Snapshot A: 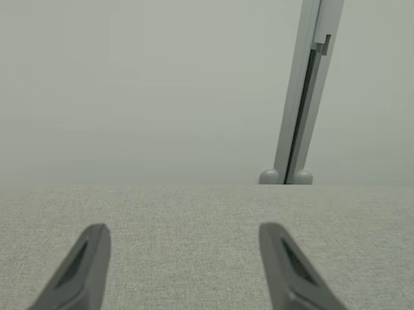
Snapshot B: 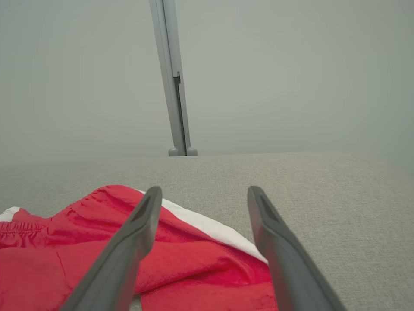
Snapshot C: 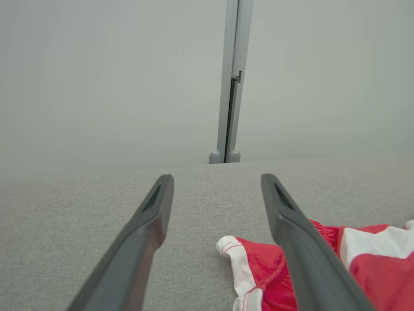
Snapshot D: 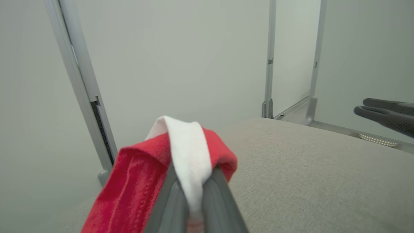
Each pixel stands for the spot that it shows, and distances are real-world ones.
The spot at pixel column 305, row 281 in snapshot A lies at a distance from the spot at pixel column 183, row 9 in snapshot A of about 66 centimeters.
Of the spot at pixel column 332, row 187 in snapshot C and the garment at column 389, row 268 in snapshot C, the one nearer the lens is the garment at column 389, row 268 in snapshot C.
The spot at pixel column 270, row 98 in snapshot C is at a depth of 73 centimeters.
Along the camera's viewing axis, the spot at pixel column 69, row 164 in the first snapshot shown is 77 centimeters out.
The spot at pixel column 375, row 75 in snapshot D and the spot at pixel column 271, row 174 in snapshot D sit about 103 centimeters from each other.
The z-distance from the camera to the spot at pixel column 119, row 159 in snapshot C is 75 centimeters.
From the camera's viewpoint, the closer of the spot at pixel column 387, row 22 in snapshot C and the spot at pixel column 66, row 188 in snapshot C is the spot at pixel column 66, row 188 in snapshot C.
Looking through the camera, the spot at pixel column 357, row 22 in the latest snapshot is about 96 centimeters away.
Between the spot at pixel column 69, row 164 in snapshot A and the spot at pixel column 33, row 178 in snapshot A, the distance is 8 centimeters.
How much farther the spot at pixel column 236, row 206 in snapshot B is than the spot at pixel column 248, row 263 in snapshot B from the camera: 10 centimeters.
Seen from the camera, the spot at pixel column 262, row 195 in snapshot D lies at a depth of 31 centimeters.
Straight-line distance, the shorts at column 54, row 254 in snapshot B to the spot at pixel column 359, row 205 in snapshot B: 39 centimeters.
